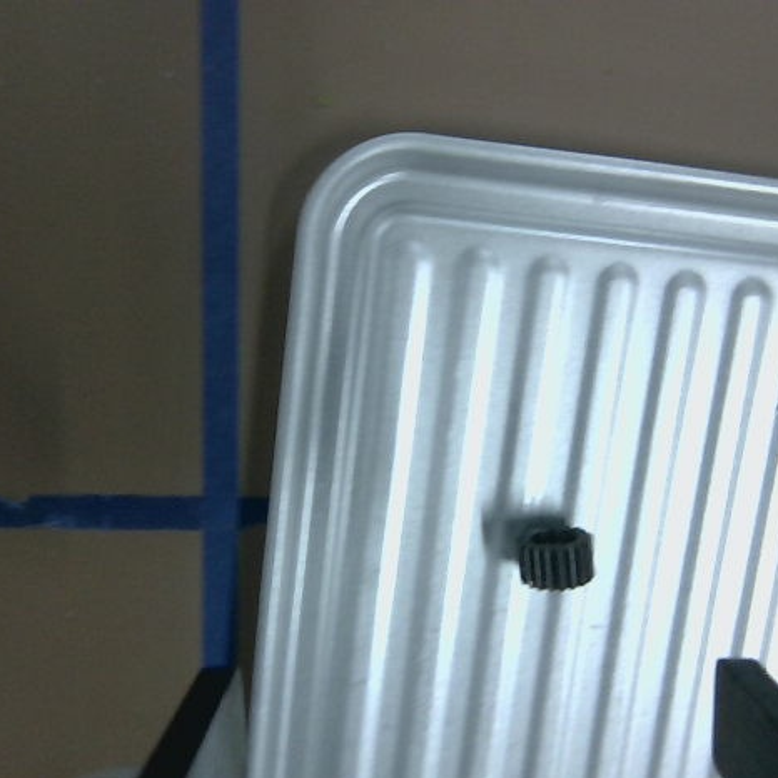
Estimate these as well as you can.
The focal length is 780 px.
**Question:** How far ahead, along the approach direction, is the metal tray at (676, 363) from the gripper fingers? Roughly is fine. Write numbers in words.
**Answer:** Eight centimetres

